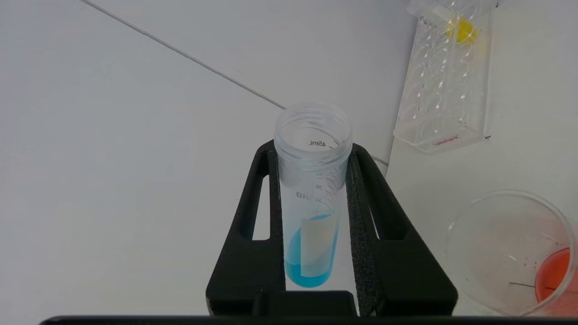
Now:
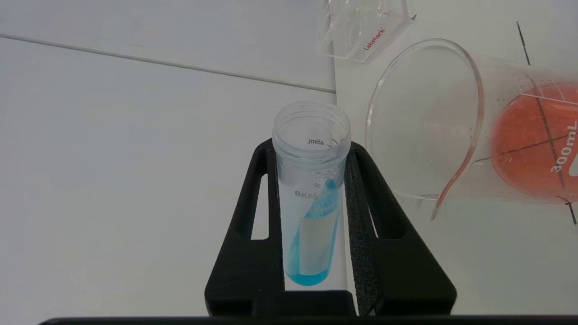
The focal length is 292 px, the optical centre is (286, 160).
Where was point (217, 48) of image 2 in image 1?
[302, 95]
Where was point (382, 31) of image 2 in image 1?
[455, 137]
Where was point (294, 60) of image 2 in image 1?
[360, 125]
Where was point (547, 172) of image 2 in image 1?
out of view
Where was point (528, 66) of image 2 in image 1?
out of view
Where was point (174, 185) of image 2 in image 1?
[231, 202]
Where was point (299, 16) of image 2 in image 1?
[375, 88]
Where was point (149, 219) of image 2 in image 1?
[202, 224]
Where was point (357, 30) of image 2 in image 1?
[434, 129]
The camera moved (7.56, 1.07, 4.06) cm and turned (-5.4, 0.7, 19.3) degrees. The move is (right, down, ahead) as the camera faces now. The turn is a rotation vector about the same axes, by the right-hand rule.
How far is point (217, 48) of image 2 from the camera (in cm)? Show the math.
In image 1: (302, 95)
Lens distortion: small
Corrected for the turn = (302, 95) rotated by (5.4, -0.7, -19.3) degrees = (271, 65)
Disparity in x = 271 − 217 = 54 px
Pixels from centre = 271 − 286 = -15 px
Depth = (focal length × move right − pixels from centre × move ahead) ÷ disparity = (292 × 7.56 − (-15) × 4.06) ÷ 54 = (2207.52 − (-60.9)) ÷ 54 = 2268.42 ÷ 54 = 42.0 cm
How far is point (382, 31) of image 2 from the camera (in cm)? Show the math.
In image 1: (455, 137)
Lens distortion: small
Corrected for the turn = (455, 137) rotated by (5.4, -0.7, -19.3) degrees = (432, 55)
Disparity in x = 432 − 382 = 50 px
Pixels from centre = 432 − 286 = 146 px
Depth = (focal length × move right − pixels from centre × move ahead) ÷ disparity = (292 × 7.56 − 146 × 4.06) ÷ 50 = (2207.52 − 592.76) ÷ 50 = 1614.76 ÷ 50 = 32.3 cm
